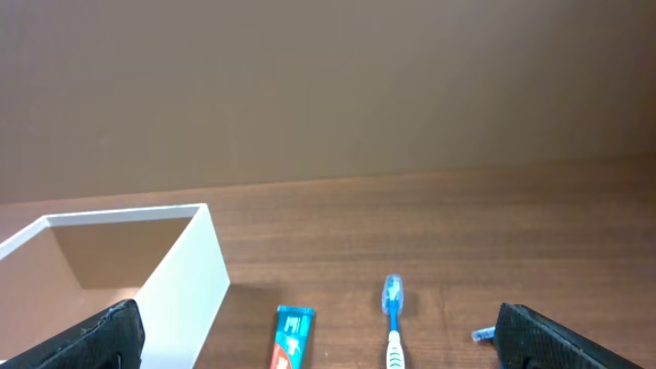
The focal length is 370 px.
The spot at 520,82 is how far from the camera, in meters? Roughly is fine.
0.54 m

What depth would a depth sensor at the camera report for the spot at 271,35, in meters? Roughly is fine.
0.53 m

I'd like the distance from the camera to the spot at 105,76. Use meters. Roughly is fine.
0.58 m

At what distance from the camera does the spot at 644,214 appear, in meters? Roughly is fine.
0.43 m

